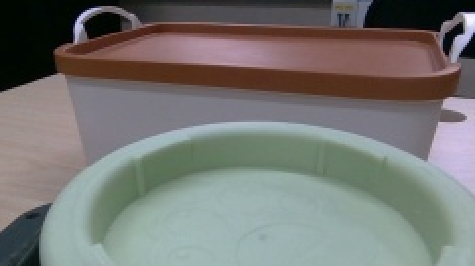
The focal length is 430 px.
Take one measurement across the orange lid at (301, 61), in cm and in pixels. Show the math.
Physical size: about 24.1 cm
Edges: (56, 54), (458, 66)
Size in the image = sqrt((458 - 56)^2 + (66 - 54)^2) = 402 px
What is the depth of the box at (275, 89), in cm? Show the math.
Physical size: about 23.5 cm
Edges: (70, 92), (456, 87)
Size in the image = sqrt((456 - 70)^2 + (92 - 87)^2) = 386 px
Depth = focal length * physical size / size in the image = 430 * 23.5 / 386 = 26.2 cm
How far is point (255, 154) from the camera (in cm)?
10.9
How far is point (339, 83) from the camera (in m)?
0.221
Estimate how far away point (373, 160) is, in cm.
9.4
